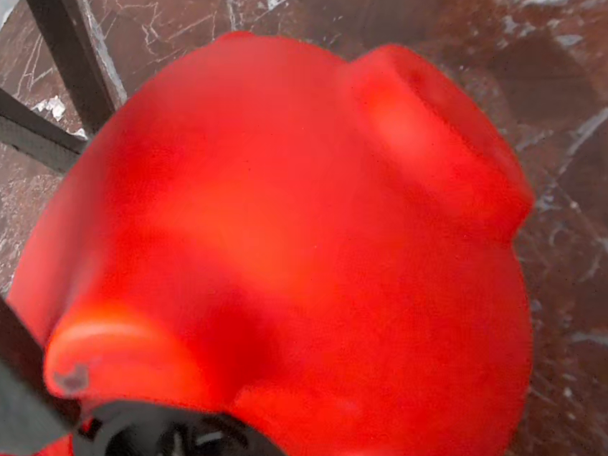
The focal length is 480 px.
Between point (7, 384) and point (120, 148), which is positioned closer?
point (7, 384)

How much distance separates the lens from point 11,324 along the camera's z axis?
0.211 ft

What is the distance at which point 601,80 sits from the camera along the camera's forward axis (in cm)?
15.9

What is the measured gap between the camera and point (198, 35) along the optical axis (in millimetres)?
260

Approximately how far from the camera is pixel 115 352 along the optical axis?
0.204 feet

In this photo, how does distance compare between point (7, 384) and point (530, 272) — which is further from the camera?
point (530, 272)

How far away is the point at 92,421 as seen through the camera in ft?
0.279

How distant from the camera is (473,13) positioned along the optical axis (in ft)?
0.606

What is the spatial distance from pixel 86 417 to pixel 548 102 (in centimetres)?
15.1

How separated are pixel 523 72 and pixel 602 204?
46 mm

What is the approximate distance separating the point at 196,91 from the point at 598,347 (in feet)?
0.368

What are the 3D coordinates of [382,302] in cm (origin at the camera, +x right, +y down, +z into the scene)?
(1.0, 1.0, 7.7)

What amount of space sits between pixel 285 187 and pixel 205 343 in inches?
0.98

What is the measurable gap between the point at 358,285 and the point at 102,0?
35.3cm

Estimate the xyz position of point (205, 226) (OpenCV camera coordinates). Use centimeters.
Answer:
(-1.5, 0.0, 7.1)

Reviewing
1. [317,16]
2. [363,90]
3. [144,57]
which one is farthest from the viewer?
[144,57]

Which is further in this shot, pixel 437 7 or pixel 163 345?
pixel 437 7

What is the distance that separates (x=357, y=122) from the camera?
8.1 cm

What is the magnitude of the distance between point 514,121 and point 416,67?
0.091 m

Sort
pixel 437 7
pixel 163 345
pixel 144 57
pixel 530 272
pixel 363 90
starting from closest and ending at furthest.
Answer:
pixel 163 345
pixel 363 90
pixel 530 272
pixel 437 7
pixel 144 57

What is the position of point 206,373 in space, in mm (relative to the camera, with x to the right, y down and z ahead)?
(-13, 17, 63)

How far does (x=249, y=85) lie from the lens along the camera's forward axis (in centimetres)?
8.5

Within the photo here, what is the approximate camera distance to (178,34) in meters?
0.271
